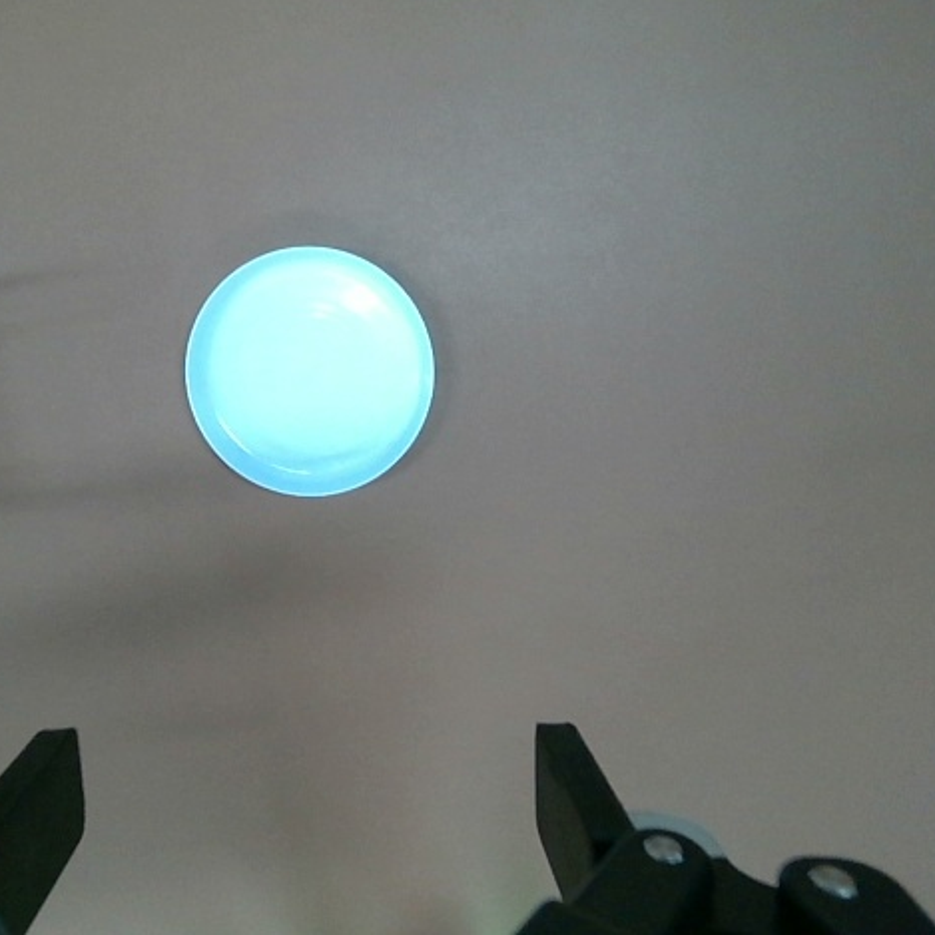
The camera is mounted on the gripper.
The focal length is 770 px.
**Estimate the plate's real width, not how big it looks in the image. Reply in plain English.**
roughly 18.6 cm

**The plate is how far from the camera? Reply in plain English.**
About 59.0 cm from the camera.

